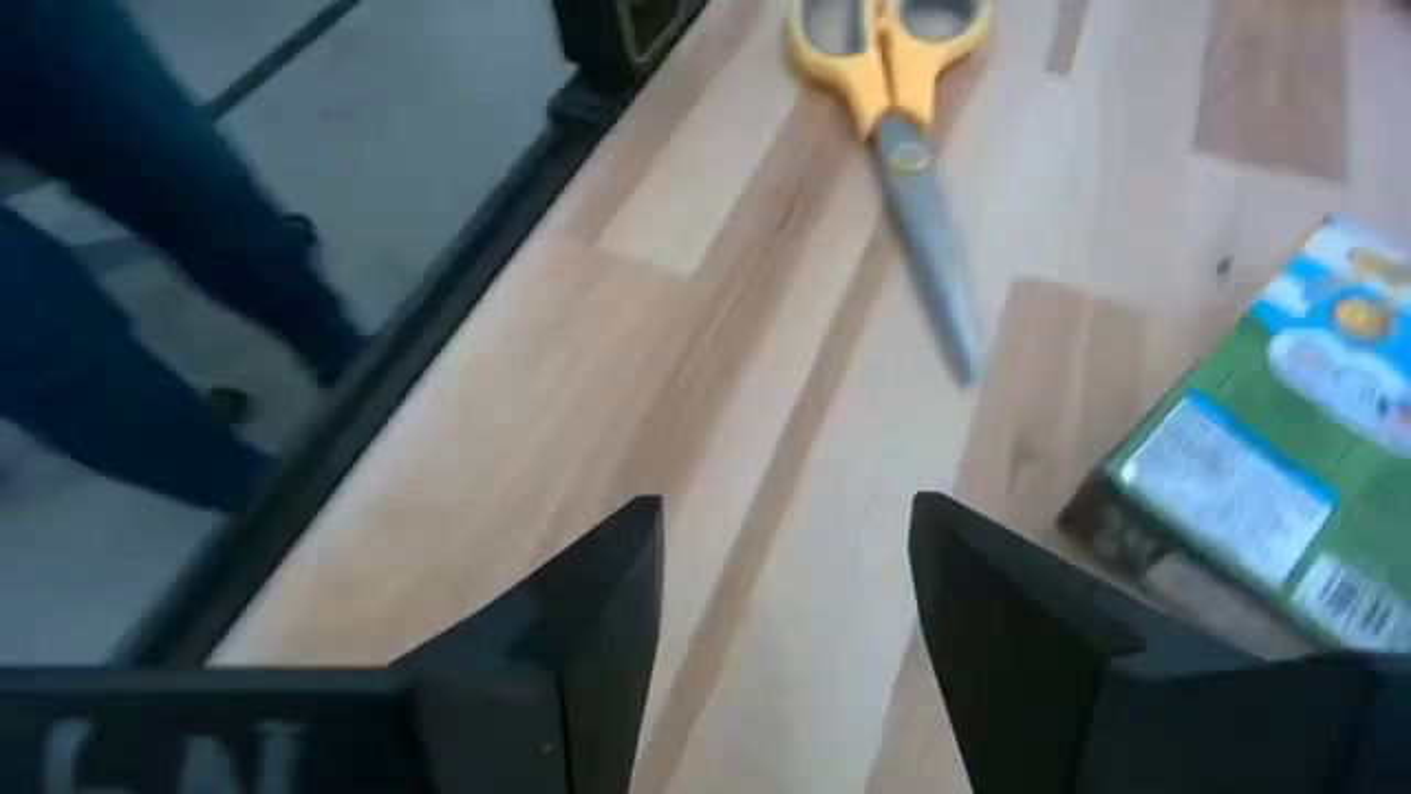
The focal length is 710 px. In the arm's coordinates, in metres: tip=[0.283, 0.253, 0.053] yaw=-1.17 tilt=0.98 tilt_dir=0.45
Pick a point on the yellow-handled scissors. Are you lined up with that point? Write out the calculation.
Yellow-handled scissors: at (885, 62)
Spot straight below the gripper: (770, 647)
Error right in the picture ~ 0.052 m
Error up in the picture ~ 0.207 m
Picture right, in the arm's axes = (cos(yaw), sin(yaw)) = (cos(-1.17), sin(-1.17)) = (0.390, -0.921)
Picture up, in the arm's axes = (-sin(yaw), cos(yaw)) = (0.921, 0.390)
Move = error right * picture right + error up * picture up = 0.052 * (0.390, -0.921) + 0.207 * (0.921, 0.390) = (0.211, 0.033) m
Goal = tip + move = (0.283, 0.253) + (0.211, 0.033) = (0.494, 0.286) m
Distance to move = sqrt(0.211**2 + 0.033**2) = 0.214 m
Lined up (within 0.02 m)? 0.214 >= 0.02, so no
